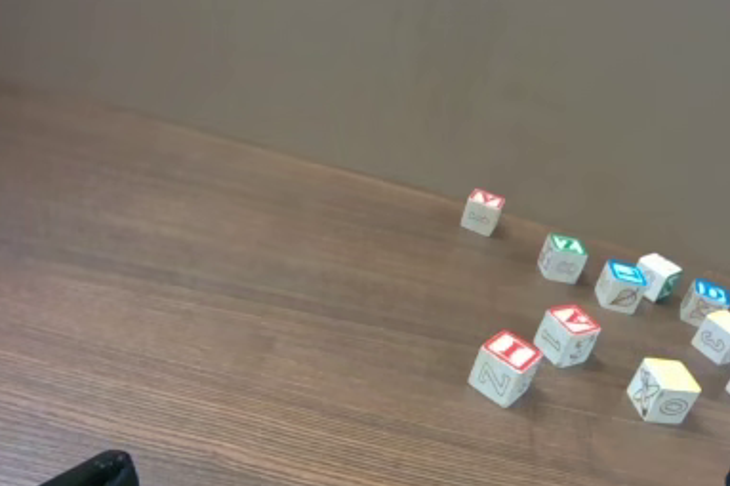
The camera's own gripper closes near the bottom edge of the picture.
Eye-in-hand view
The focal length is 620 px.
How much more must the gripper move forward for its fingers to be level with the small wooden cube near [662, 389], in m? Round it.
0.24
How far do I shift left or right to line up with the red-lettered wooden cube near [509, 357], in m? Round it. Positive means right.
0.04
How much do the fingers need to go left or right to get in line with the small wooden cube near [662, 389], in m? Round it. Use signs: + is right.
0.14
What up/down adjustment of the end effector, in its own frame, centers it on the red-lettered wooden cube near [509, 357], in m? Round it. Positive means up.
-0.14
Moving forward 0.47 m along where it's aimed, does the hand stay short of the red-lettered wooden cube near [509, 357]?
No
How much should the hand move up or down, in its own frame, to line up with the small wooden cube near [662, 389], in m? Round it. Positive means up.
-0.17
